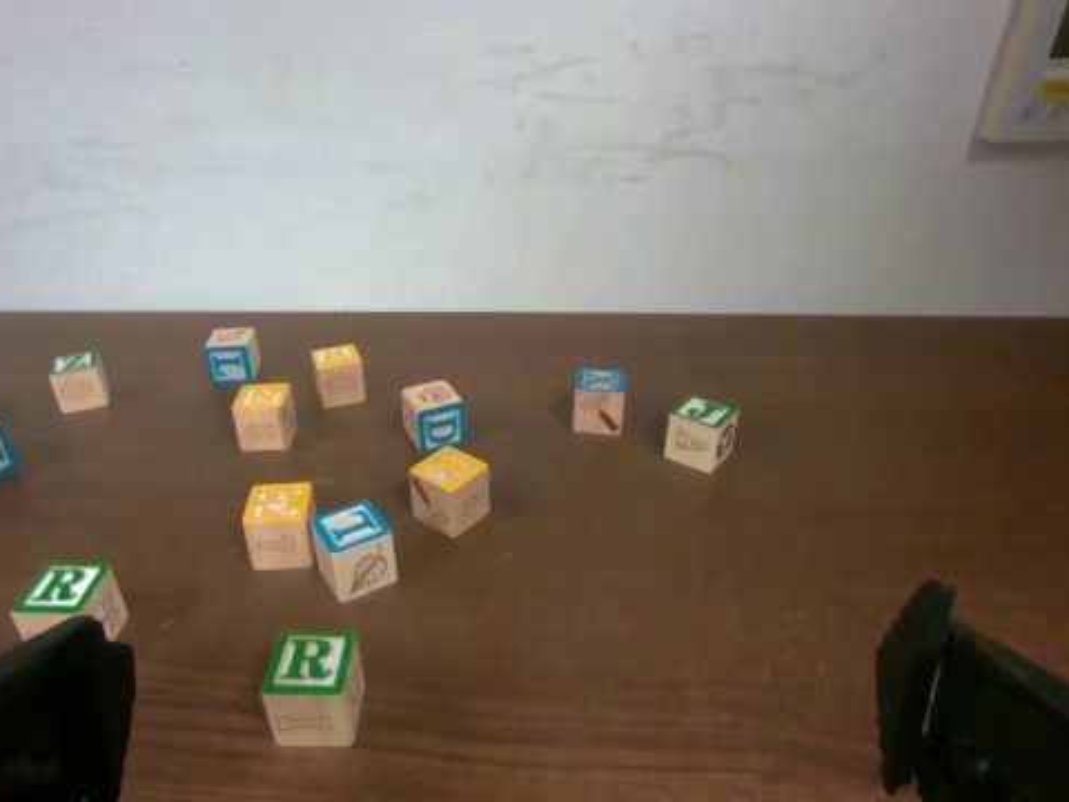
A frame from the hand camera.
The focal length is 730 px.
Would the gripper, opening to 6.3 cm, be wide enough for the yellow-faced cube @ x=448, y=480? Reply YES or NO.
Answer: YES
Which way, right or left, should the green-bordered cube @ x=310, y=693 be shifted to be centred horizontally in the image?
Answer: right
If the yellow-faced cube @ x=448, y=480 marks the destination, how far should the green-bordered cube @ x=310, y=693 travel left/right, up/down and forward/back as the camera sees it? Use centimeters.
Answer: right by 4.6, up by 6.4, forward by 11.0
